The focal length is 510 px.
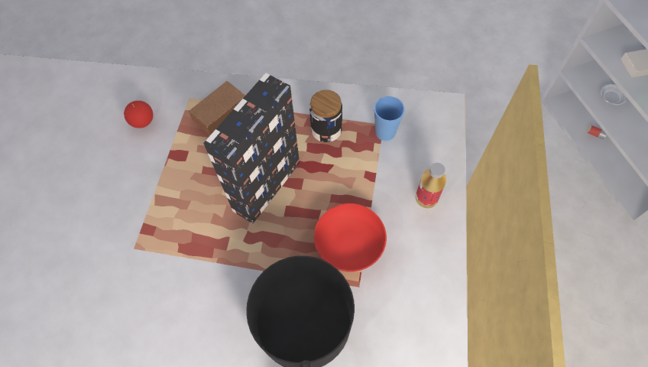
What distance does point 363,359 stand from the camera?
100.1 centimetres

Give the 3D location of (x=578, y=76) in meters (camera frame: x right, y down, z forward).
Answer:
(0.939, -0.393, 1.866)

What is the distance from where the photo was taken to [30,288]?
3.537 ft

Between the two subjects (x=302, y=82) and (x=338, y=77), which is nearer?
(x=302, y=82)

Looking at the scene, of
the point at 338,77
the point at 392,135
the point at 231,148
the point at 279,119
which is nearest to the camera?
the point at 231,148

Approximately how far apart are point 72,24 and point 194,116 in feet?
4.764

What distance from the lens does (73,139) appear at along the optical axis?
1.249 metres

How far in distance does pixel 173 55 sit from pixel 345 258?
1490 millimetres

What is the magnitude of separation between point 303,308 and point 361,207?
247 millimetres

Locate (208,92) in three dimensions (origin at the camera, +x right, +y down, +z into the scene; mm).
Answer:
(-299, -234, 1308)

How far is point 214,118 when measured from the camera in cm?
121.9

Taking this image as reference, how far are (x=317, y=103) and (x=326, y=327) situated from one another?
0.486 meters

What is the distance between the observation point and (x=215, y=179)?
3.905 feet

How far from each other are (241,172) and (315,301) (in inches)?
12.47

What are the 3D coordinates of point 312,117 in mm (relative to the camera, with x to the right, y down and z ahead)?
(-25, -151, 1158)

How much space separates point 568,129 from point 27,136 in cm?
183.3

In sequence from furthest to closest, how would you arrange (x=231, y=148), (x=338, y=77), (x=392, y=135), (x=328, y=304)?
(x=338, y=77)
(x=392, y=135)
(x=328, y=304)
(x=231, y=148)

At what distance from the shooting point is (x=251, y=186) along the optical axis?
1023 millimetres

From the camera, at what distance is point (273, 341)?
1.015 meters

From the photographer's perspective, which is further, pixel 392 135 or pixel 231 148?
pixel 392 135

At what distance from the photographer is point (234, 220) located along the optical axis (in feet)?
3.743

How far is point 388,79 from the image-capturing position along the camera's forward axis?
6.932ft

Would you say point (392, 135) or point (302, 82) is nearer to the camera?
point (392, 135)
